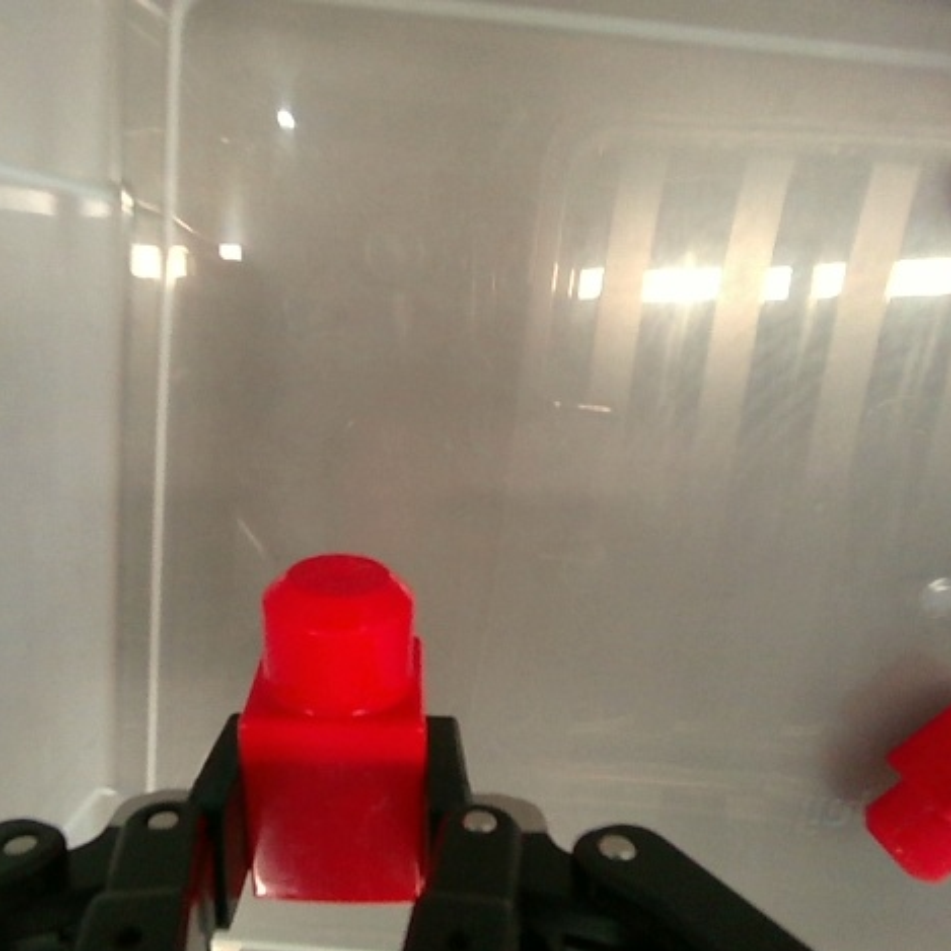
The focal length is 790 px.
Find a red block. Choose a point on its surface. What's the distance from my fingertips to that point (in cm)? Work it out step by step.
Where the fingertips would meet: pixel (340, 792), depth ≈ 16.4 cm
Red block: pixel (333, 741), depth ≈ 13.4 cm
Ahead = object depth - fingertip depth = 13.4 - 16.4 = -3.0 cm
Right of the fingertips ≈ 0.1 cm
Down from the fingertips ≈ -2.0 cm
Total distance = √(ahead² + right² + down²) = √((-3.0)² + 0.1² + (-2.0)²) = 3.6 cm
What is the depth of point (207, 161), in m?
0.22
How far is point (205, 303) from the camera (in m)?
0.23
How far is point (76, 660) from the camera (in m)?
0.26
